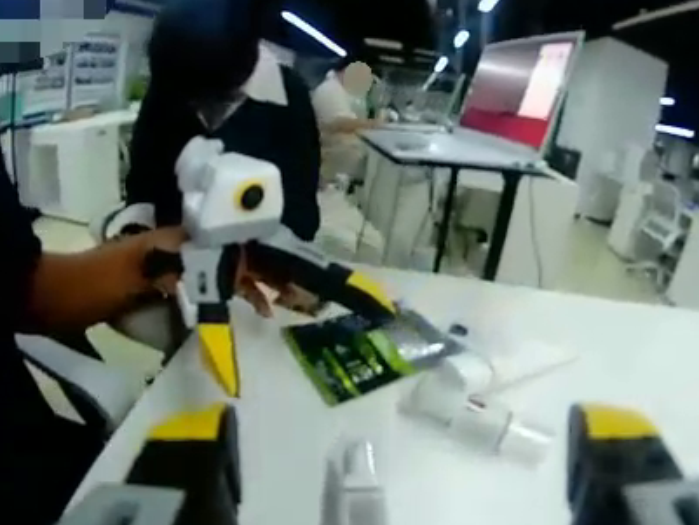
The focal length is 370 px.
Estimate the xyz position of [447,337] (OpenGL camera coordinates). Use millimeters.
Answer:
(107, -84, -392)

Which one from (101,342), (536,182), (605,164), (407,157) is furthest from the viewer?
(605,164)

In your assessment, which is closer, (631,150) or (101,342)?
(101,342)

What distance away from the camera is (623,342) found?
39.4 centimetres

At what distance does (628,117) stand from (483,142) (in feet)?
15.369

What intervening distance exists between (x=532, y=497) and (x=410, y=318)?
25.2 centimetres

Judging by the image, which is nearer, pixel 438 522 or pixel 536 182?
pixel 438 522

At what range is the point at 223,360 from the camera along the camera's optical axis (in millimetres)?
216

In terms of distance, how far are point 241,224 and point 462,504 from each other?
0.271 metres

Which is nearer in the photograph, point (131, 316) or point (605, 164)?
point (131, 316)

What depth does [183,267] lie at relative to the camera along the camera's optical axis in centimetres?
27.6

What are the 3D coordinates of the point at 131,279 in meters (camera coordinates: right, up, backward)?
(-0.217, -0.018, -0.316)

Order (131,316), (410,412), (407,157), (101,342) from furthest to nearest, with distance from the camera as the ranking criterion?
(101,342), (131,316), (407,157), (410,412)

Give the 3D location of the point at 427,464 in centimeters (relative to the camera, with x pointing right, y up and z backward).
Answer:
(5.4, -15.4, -24.2)

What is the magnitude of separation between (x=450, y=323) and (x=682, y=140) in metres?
5.900

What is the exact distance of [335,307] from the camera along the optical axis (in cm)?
43.6

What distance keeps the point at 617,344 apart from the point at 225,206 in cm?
49.7

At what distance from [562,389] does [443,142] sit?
19.08 inches

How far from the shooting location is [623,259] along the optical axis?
2.927 m

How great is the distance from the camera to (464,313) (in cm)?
45.2

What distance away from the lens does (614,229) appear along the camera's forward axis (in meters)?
3.136

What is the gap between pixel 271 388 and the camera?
306 millimetres

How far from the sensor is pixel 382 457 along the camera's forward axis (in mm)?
248
